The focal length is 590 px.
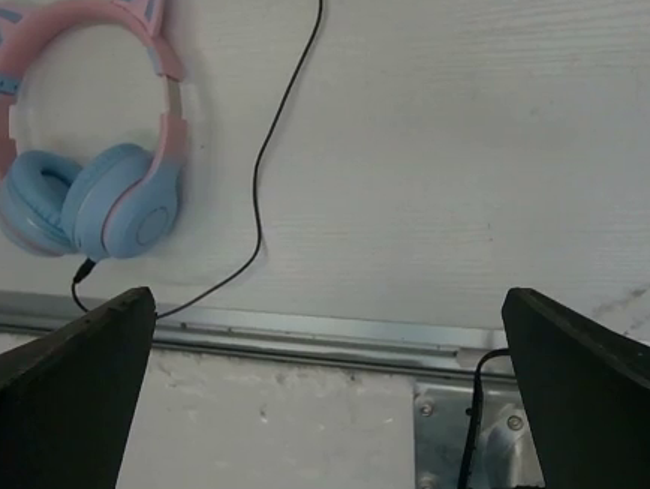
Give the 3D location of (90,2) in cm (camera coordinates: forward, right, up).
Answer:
(45.0, -18.4, 18.9)

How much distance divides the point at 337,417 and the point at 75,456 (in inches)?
14.47

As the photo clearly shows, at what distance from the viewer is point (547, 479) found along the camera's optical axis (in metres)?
0.12

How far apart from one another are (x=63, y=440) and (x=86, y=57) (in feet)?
1.47

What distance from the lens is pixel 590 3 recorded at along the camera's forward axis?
13.70 inches

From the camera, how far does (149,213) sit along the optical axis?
16.64 inches

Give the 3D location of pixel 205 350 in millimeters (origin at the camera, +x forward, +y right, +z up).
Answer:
(492, -97, -86)

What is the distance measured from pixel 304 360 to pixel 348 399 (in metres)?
0.04

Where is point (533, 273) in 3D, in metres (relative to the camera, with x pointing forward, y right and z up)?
(0.394, 0.140, -0.019)

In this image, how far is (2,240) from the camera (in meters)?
0.55

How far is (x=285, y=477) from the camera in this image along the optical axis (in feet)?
1.59

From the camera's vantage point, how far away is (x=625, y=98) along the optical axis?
13.90 inches

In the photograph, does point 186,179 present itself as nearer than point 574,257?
No

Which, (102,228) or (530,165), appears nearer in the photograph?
(530,165)

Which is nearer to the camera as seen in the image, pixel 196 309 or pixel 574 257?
pixel 574 257

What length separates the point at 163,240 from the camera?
19.25 inches

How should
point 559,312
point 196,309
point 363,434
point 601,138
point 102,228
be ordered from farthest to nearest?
point 196,309 → point 363,434 → point 102,228 → point 601,138 → point 559,312

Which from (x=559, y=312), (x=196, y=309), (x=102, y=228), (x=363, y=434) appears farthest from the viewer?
(x=196, y=309)

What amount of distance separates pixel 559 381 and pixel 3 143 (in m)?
0.51

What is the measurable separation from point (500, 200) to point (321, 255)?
0.449ft

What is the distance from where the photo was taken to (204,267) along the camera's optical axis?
1.577ft

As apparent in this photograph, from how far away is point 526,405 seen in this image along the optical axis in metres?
0.13

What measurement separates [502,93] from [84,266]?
361 mm
